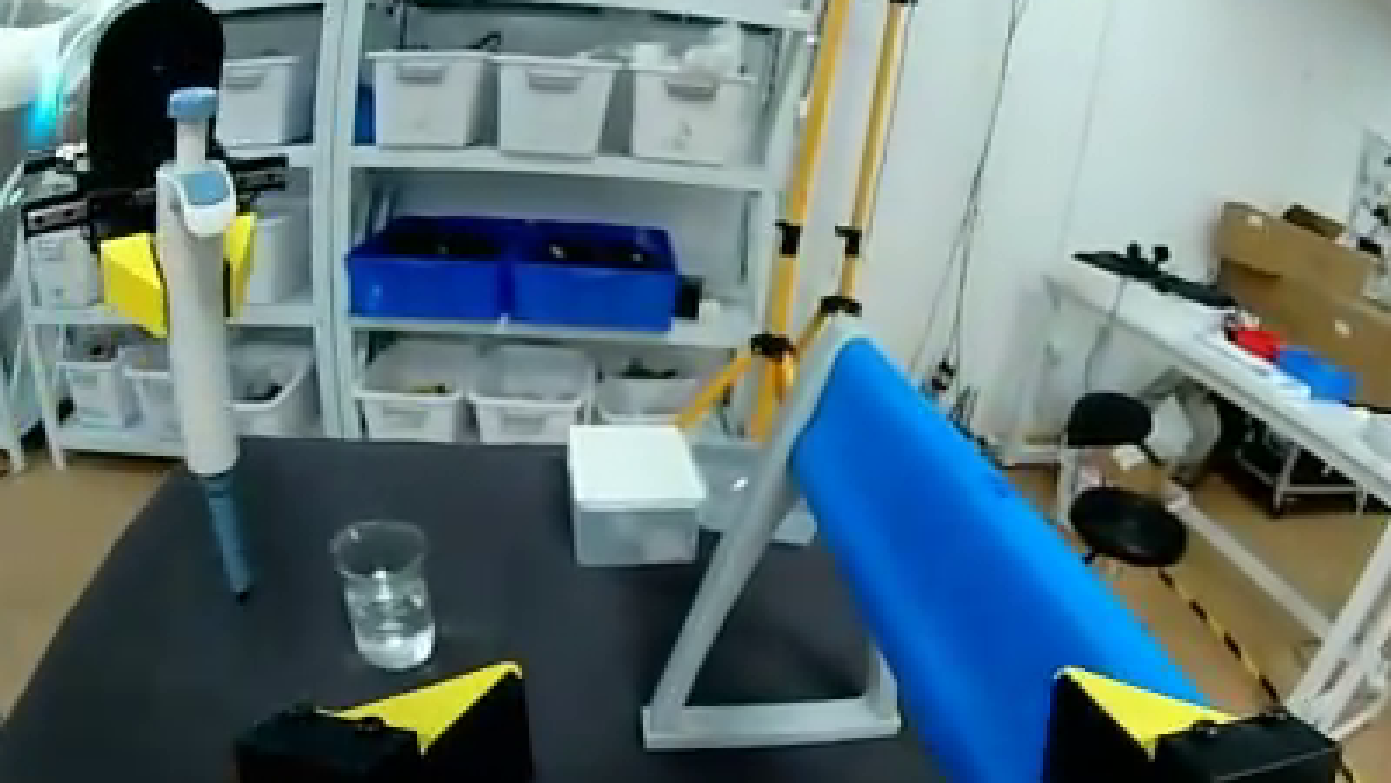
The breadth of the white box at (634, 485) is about 104 mm.
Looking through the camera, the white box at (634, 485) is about 575 mm away.
